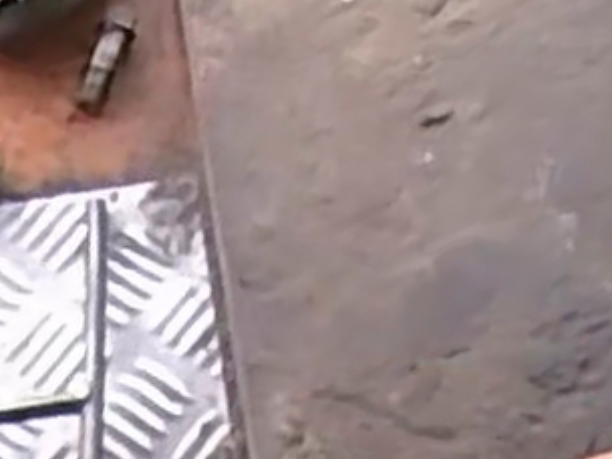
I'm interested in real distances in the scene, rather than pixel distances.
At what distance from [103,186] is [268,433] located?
0.422 metres

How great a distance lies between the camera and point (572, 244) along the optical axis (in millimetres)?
1068

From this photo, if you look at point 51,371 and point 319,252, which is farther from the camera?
point 319,252

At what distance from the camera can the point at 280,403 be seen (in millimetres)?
1027

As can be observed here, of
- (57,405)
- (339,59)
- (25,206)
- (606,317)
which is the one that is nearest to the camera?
(57,405)

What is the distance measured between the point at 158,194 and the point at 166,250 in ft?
0.089

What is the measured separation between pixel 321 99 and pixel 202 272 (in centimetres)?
54.3

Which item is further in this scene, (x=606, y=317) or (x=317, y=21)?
(x=317, y=21)

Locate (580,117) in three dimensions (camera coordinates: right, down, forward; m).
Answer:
(0.212, -0.086, 1.119)

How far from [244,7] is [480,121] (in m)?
0.218

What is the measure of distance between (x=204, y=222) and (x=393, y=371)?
1.417ft

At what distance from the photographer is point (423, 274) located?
3.495 ft

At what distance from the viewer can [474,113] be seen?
1126mm

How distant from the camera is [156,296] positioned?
0.609m

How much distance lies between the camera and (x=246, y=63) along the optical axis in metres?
1.153

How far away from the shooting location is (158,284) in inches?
24.07

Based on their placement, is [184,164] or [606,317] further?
[606,317]

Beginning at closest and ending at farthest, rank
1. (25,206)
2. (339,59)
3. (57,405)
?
(57,405) < (25,206) < (339,59)

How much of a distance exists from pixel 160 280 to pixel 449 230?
0.497 meters

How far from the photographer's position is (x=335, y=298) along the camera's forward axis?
3.478 ft

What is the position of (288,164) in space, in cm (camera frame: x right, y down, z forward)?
(-1.3, -4.9, 110.2)

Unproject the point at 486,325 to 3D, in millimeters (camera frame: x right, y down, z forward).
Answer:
(128, 68, 1037)

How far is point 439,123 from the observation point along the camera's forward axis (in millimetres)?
1125
